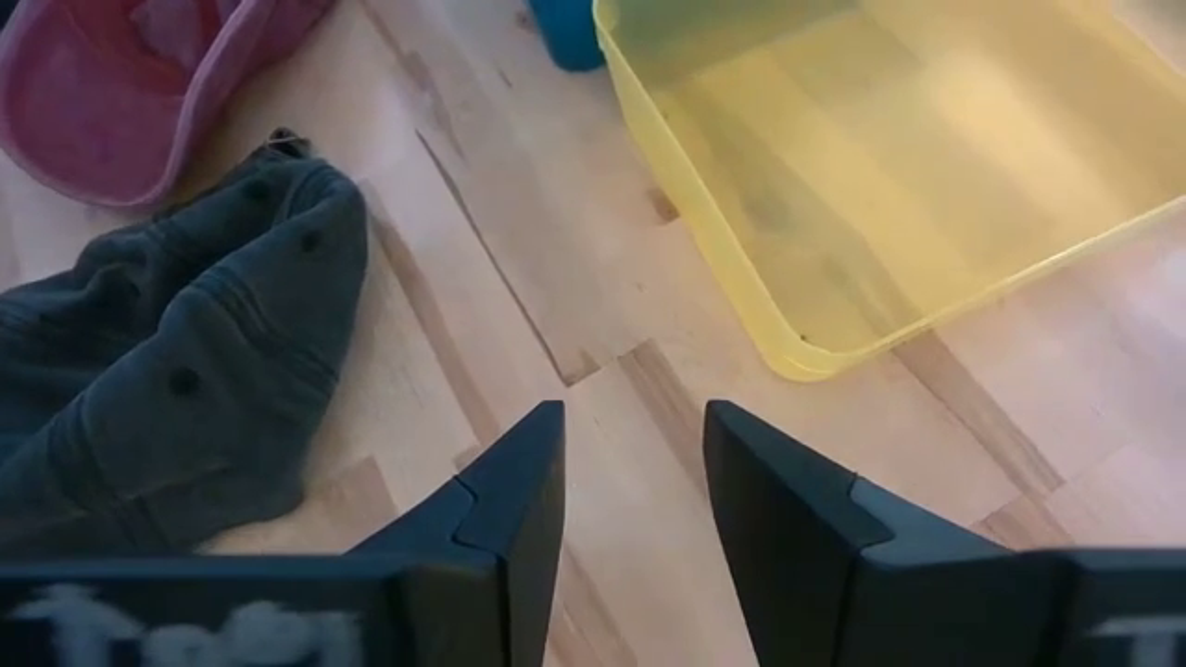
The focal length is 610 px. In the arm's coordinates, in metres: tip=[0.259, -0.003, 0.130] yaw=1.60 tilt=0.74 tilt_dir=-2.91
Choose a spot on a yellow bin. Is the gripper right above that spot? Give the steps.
Yellow bin: at (903, 147)
Spot straight below the gripper: (683, 508)
Offset right in the image ≈ 0.111 m
Offset up in the image ≈ 0.162 m
Image right, in the arm's axes = (cos(yaw), sin(yaw)) = (cos(1.60), sin(1.60)) = (-0.029, 1.000)
Image up, in the arm's axes = (-sin(yaw), cos(yaw)) = (-1.000, -0.029)
Move = offset right × image right + offset up × image up = 0.111 × (-0.029, 1.000) + 0.162 × (-1.000, -0.029) = (-0.165, 0.106) m
Goal = tip + move = (0.259, -0.003) + (-0.165, 0.106) = (0.094, 0.103) m
Distance to move = √((-0.165)² + 0.106²) = 0.196 m
Lined up (within 0.02 m)? 0.196 ≥ 0.02, so no
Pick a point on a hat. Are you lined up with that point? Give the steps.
Hat: at (125, 71)
Spot straight below the gripper: (683, 508)
Offset right in the image ≈ -0.302 m
Offset up in the image ≈ 0.241 m
Image right, in the arm's axes = (cos(yaw), sin(yaw)) = (cos(1.60), sin(1.60)) = (-0.029, 1.000)
Image up, in the arm's axes = (-sin(yaw), cos(yaw)) = (-1.000, -0.029)
Move = offset right × image right + offset up × image up = -0.302 × (-0.029, 1.000) + 0.241 × (-1.000, -0.029) = (-0.232, -0.309) m
Goal = tip + move = (0.259, -0.003) + (-0.232, -0.309) = (0.027, -0.312) m
Distance to move = √((-0.232)² + (-0.309)²) = 0.386 m
Lined up (within 0.02 m)? 0.386 ≥ 0.02, so no
